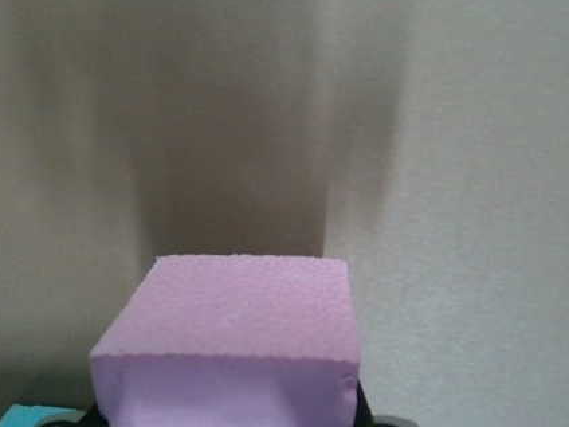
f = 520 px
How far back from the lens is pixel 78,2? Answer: Around 17.8cm.
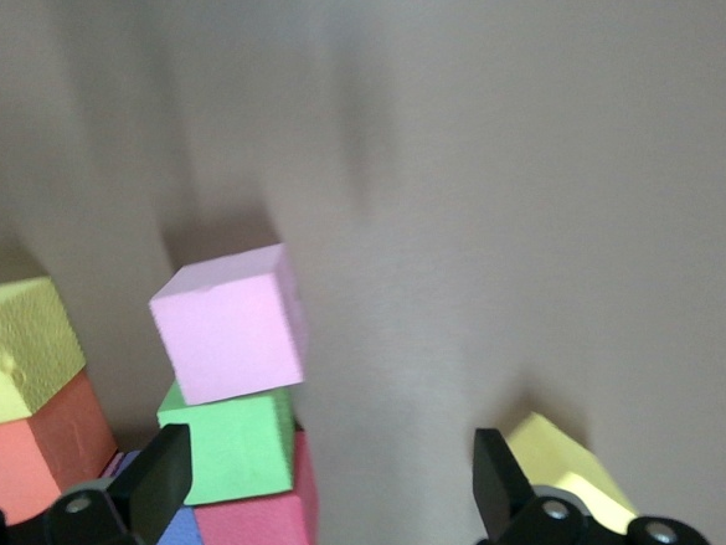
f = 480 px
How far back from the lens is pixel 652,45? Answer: Around 26.3cm.
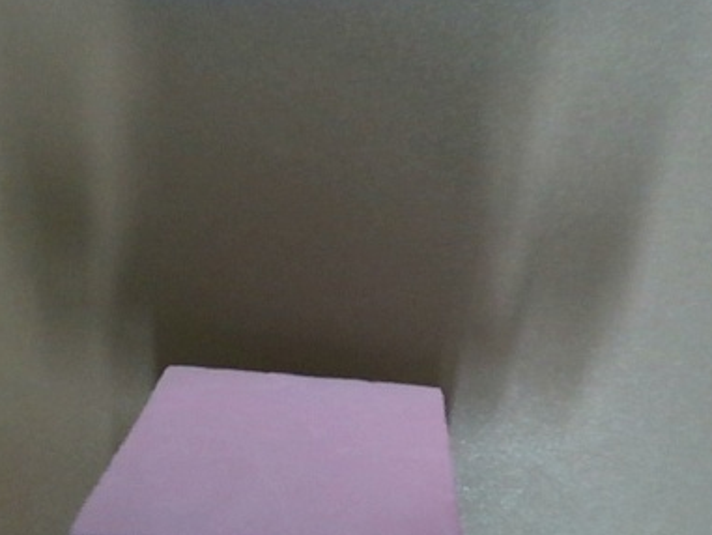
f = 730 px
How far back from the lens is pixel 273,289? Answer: Around 17.0cm.
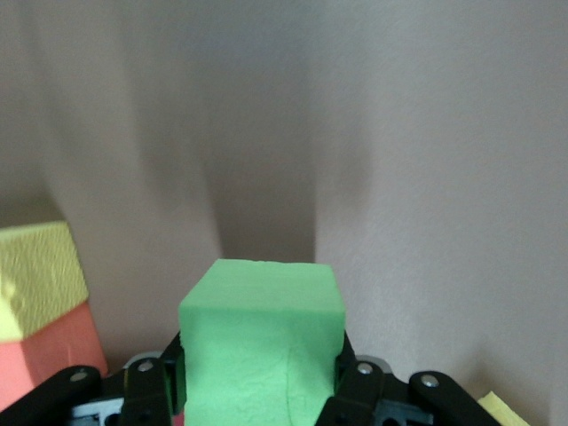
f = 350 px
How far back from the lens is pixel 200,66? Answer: Around 21.2cm.
